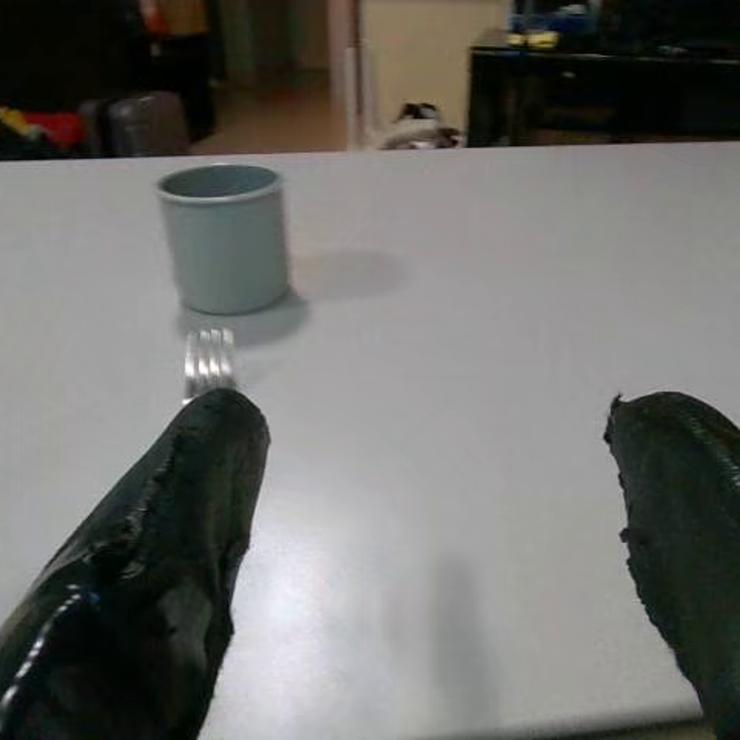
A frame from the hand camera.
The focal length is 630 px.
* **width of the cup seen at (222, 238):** 0.071 metres.
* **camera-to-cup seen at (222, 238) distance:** 0.368 metres.
